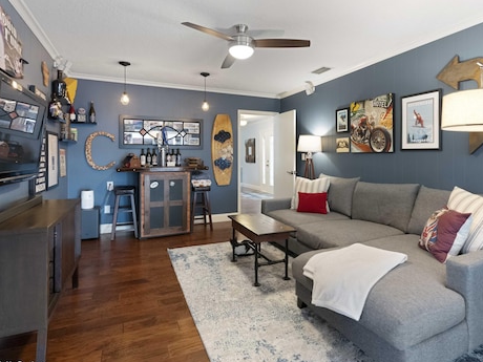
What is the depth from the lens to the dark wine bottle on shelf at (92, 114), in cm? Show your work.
Edges: (91, 101), (91, 124)
True size across the view ~ 35.4 cm
Size in pixels = 124 - 101 = 23 px
Focal length ~ 290 px
Depth = focal length * true size / size in pixels = 290 * 35.4 / 23 = 446.3 cm
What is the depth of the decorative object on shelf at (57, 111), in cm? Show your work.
Edges: (56, 100), (56, 120)
True size across the view ~ 24.0 cm
Size in pixels = 120 - 100 = 20 px
Depth = focal length * true size / size in pixels = 290 * 24.0 / 20 = 348.0 cm
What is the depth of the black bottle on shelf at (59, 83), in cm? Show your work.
Edges: (59, 69), (59, 101)
True size across the view ~ 39.3 cm
Size in pixels = 101 - 69 = 32 px
Depth = focal length * true size / size in pixels = 290 * 39.3 / 32 = 356.2 cm
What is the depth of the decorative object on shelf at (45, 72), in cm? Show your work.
Edges: (43, 60), (47, 86)
True size across the view ~ 29.5 cm
Size in pixels = sqrt((47 - 43)**2 + (86 - 60)**2) = 26 px
Depth = focal length * true size / size in pixels = 290 * 29.5 / 26 = 329.0 cm
